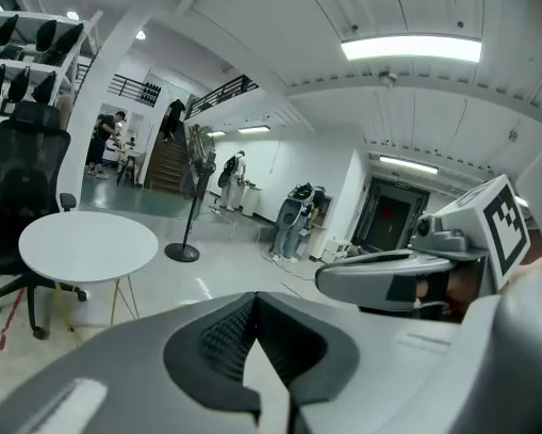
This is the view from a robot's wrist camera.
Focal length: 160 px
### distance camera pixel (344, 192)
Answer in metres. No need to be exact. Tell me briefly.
From the viewpoint of this photo, pixel (344, 192) is 3.1 m away.

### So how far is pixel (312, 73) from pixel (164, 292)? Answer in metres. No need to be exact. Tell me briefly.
The actual distance between pixel (312, 73) and pixel (164, 292) is close to 3.2 m.

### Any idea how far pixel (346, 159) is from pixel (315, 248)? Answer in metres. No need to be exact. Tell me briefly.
Straight-line distance, pixel (346, 159) to pixel (315, 248): 1.9 m.

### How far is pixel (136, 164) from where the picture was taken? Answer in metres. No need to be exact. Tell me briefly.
In camera coordinates, pixel (136, 164) has a depth of 2.5 m.

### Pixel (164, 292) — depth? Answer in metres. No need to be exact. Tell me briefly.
The estimated depth of pixel (164, 292) from the camera is 1.0 m.

